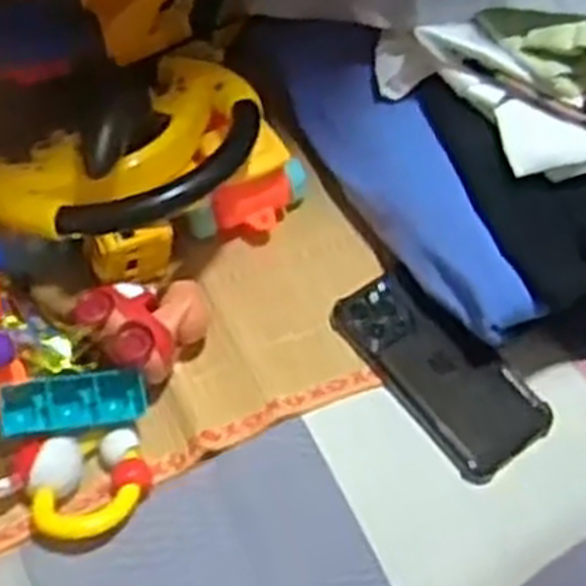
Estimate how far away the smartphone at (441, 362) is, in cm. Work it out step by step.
Edge pixels: (369, 283), (518, 456)
Real span parallel to the image plane: about 14.7 cm
Span in the image = sqrt((518 - 369)^2 + (456 - 283)^2) = 228 px
Focal length: about 1020 px
Depth = focal length * real span / span in the image = 1020 * 14.7 / 228 = 65.8 cm
